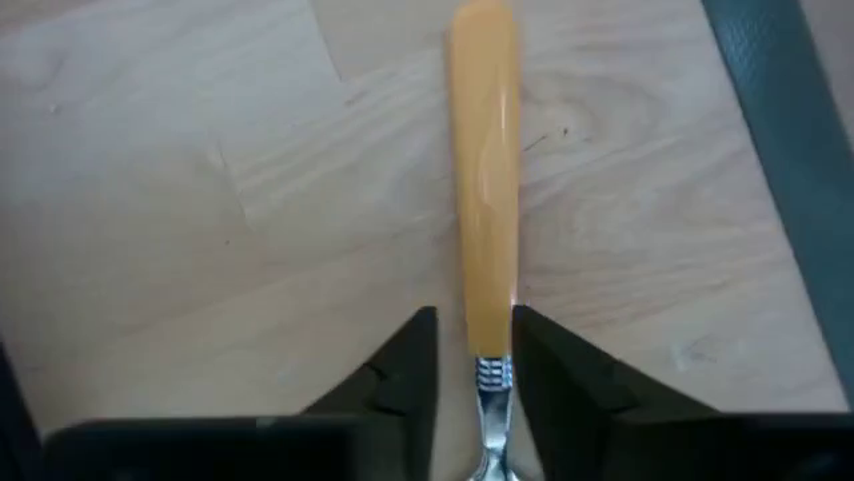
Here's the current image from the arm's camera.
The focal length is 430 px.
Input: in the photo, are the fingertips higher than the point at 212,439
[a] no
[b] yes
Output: [b]
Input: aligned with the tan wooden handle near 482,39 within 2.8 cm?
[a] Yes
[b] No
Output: [b]
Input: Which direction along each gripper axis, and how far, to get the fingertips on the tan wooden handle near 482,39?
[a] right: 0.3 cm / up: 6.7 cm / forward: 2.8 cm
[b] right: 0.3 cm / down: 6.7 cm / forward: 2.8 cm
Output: [a]
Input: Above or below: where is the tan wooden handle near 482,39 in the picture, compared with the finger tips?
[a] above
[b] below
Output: [a]
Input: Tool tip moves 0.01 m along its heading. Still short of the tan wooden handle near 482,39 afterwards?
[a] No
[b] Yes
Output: [b]
